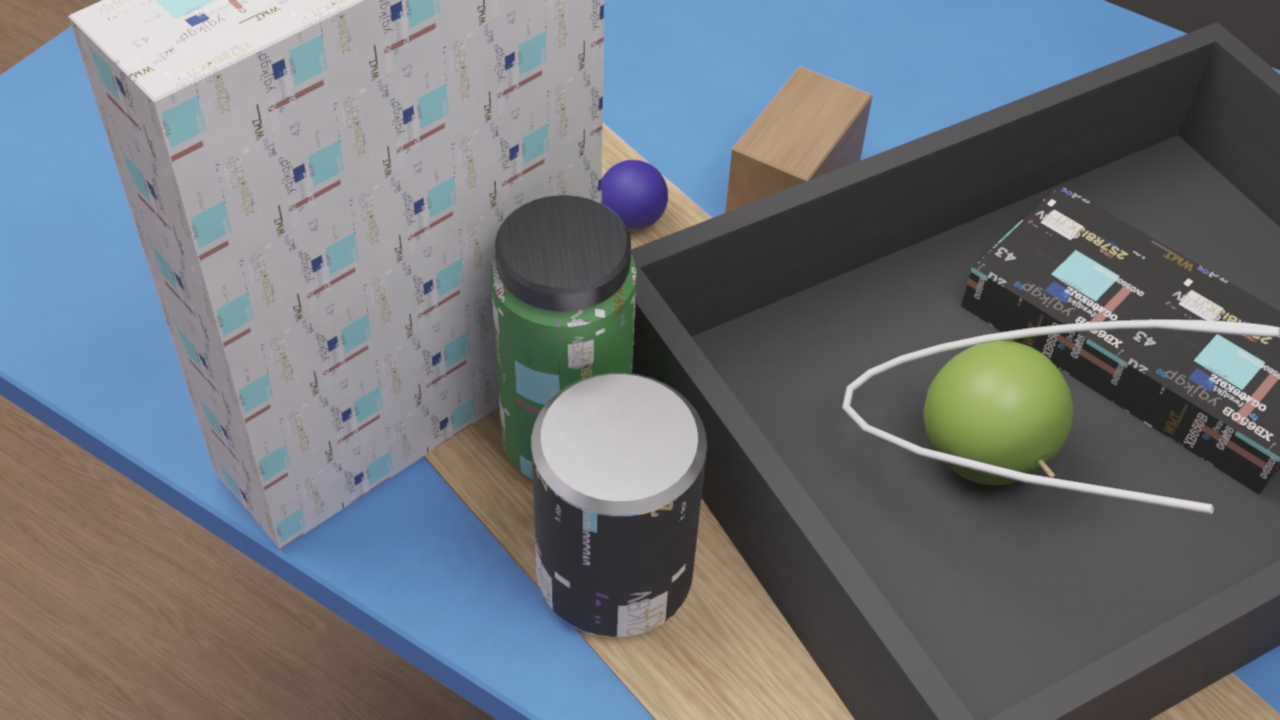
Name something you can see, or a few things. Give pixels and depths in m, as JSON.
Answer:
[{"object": "block", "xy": [798, 137], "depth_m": 0.842}, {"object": "box", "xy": [338, 213], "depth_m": 0.620}]

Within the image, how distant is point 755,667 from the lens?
708 millimetres

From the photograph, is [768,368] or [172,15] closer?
[172,15]

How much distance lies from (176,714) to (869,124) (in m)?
0.835

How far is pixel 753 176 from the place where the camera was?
84.2 cm

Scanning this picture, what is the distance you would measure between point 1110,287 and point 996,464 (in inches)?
5.64

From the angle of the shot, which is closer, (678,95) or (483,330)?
(483,330)

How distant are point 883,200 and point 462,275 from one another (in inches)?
9.75

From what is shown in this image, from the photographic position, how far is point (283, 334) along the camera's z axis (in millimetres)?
643

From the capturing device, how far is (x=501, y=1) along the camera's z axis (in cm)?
60.9

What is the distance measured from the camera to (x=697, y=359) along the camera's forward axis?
725mm

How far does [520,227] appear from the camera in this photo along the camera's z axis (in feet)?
2.214

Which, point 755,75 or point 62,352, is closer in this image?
point 62,352

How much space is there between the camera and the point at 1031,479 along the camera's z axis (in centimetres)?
67.9

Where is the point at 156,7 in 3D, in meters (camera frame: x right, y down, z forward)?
(-0.171, -0.125, 0.551)

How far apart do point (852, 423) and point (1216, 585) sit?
19.0 centimetres

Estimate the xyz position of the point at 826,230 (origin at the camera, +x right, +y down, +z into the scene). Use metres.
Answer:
(0.098, -0.068, 0.820)

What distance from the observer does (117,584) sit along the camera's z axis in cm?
145.7
